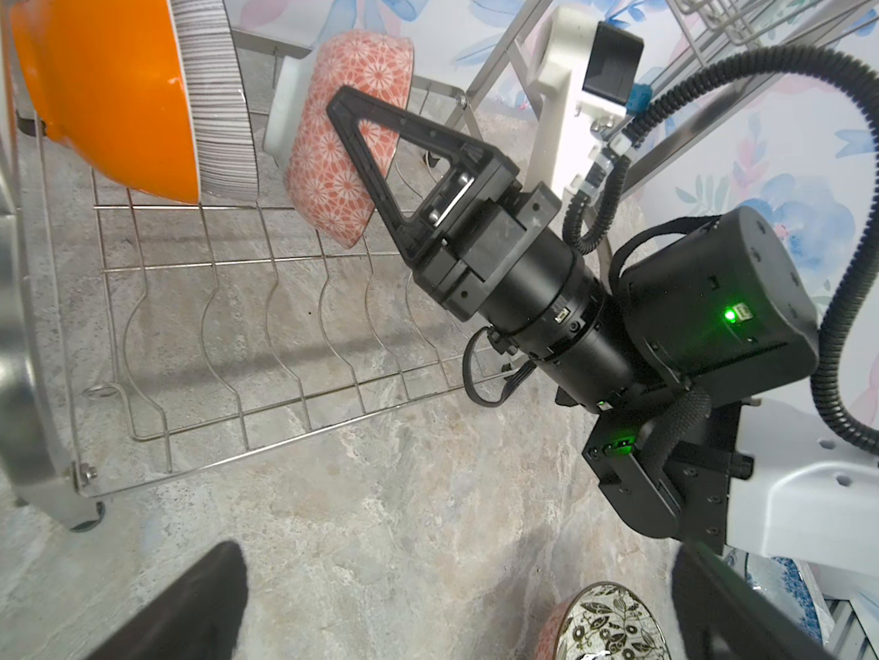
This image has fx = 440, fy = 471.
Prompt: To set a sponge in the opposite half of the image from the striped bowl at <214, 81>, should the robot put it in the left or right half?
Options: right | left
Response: right

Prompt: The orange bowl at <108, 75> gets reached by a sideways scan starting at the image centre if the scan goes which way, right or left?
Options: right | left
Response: left

